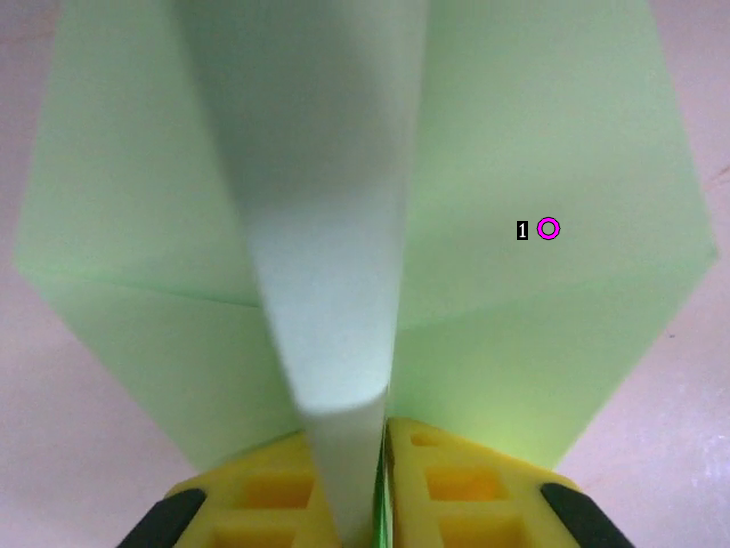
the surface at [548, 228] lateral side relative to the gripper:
Right
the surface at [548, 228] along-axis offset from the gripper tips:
0.017 m
